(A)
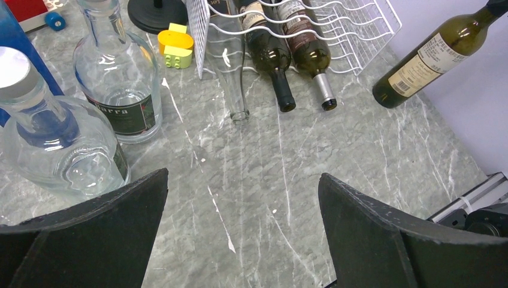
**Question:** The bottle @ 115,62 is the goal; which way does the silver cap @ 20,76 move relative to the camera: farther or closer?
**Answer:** Farther

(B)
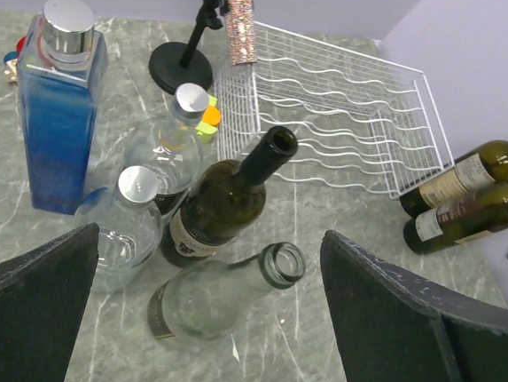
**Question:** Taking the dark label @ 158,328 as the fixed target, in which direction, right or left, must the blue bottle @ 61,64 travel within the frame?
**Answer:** Right

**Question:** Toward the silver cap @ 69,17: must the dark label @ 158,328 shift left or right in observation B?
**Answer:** Left

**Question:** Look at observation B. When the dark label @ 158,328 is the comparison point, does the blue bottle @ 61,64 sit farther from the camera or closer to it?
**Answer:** Closer

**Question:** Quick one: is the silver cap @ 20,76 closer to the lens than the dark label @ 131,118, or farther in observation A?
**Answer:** Closer

